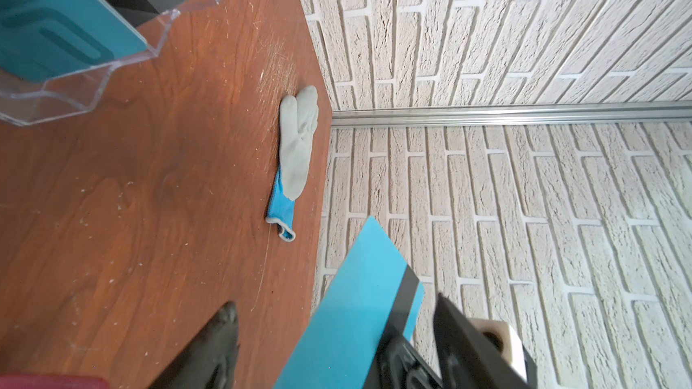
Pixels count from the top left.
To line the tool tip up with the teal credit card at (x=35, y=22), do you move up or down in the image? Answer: up
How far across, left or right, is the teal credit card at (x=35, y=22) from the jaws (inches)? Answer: left by 4.0 inches
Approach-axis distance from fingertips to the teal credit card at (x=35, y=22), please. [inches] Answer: around 1.6 inches
